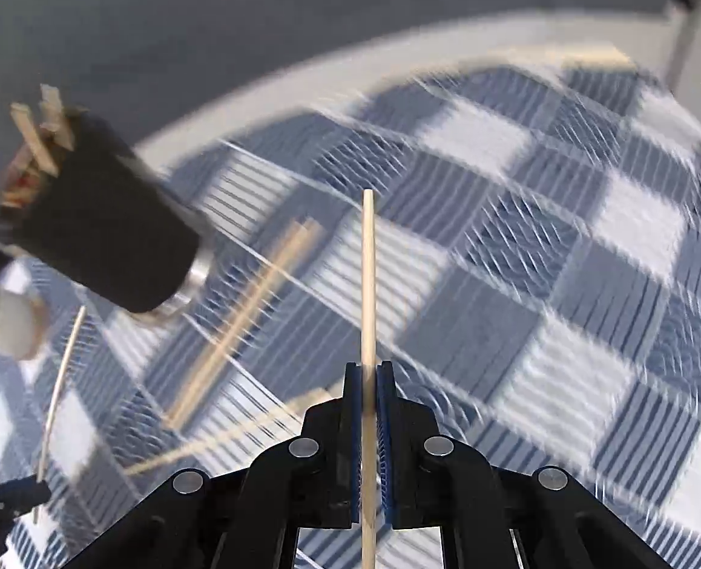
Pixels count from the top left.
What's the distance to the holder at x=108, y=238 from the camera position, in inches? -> 7.9 in
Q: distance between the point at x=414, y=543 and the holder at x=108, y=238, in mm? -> 267 mm
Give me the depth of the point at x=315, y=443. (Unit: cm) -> 8.0 cm
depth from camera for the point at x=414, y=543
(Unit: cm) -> 18.0 cm
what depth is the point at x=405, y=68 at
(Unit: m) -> 0.331 m
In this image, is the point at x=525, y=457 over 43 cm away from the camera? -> No
